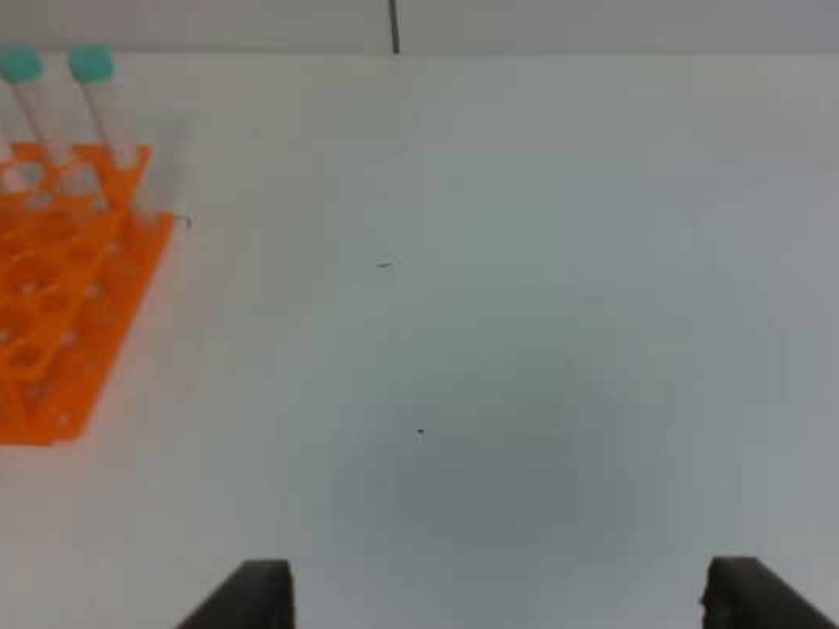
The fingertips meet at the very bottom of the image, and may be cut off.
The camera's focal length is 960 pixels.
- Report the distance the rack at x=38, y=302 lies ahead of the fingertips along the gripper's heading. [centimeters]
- 32.9 cm
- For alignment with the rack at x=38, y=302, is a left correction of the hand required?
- yes
